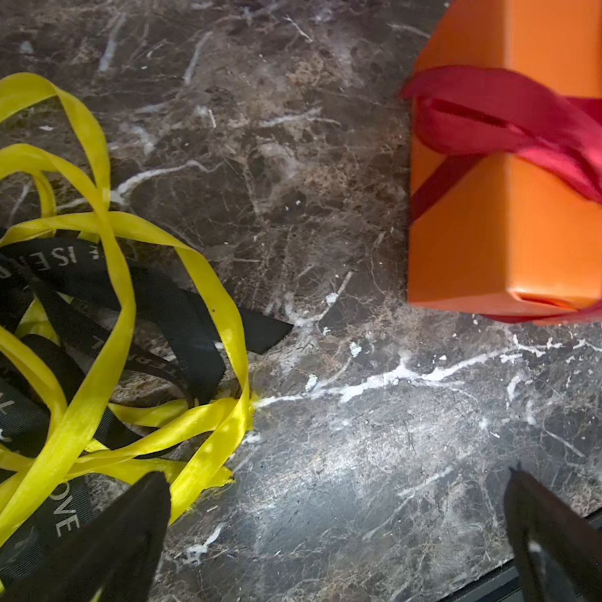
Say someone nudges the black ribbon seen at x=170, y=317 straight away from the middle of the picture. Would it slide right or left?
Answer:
Left
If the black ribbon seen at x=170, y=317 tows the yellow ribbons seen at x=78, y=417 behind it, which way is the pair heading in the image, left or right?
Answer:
Right
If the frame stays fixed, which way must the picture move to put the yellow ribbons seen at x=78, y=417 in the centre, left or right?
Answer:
Right
